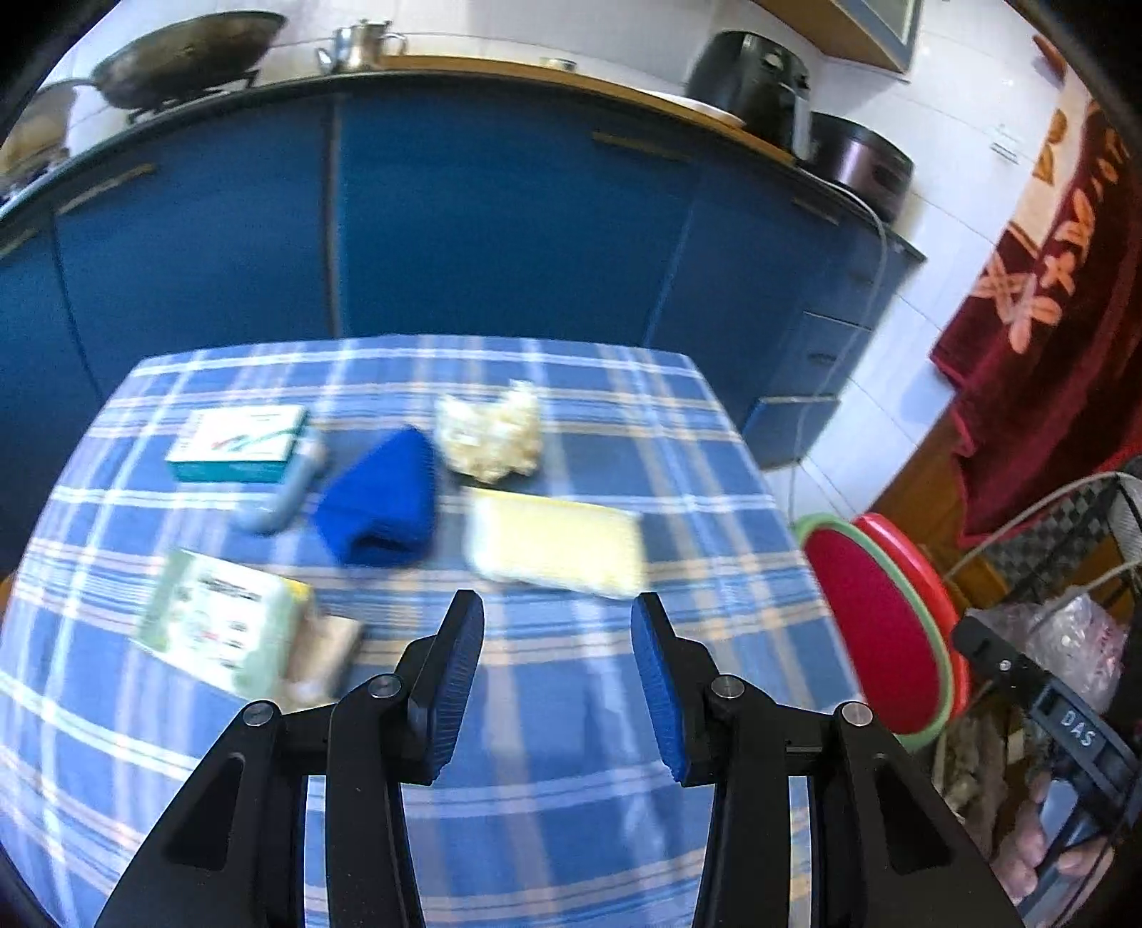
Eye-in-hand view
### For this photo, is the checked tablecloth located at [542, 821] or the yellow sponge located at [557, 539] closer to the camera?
Looking at the checked tablecloth located at [542, 821] and the yellow sponge located at [557, 539], the camera sits closer to the checked tablecloth.

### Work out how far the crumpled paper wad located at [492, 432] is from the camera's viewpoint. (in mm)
The range from the camera to the crumpled paper wad located at [492, 432] is 228 millimeters.

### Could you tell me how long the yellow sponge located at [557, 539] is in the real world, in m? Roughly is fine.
The longest visible dimension of the yellow sponge located at [557, 539] is 0.09 meters.

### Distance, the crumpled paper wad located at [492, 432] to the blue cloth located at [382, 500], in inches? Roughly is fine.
Taking depth into account, the crumpled paper wad located at [492, 432] and the blue cloth located at [382, 500] are 3 inches apart.

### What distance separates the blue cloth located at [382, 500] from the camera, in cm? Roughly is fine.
The distance between the lens and the blue cloth located at [382, 500] is 19 centimeters.

